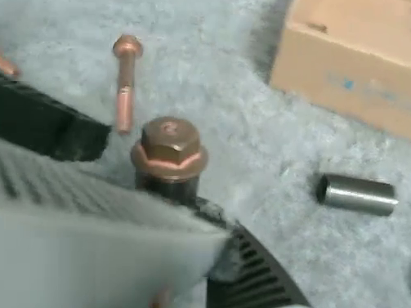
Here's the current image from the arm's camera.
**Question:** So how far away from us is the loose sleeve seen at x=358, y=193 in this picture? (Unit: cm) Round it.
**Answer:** 19 centimetres

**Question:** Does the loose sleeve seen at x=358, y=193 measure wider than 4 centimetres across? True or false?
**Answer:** false

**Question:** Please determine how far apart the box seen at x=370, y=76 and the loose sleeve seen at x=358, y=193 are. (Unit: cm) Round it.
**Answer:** 7 centimetres

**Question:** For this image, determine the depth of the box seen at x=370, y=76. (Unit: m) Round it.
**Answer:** 0.21 metres

